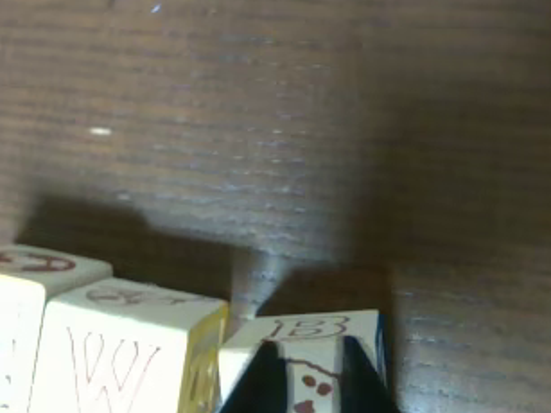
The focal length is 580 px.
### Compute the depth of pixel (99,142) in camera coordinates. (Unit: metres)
I'd estimate 0.148 metres.

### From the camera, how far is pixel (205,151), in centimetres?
The camera is 14.3 centimetres from pixel (205,151).

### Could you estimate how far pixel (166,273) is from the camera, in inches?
Its depth is about 5.7 inches.

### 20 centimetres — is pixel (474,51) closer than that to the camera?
Yep

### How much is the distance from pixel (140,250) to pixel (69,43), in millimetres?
roughly 56 millimetres

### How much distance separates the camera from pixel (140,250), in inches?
5.8 inches, roughly.

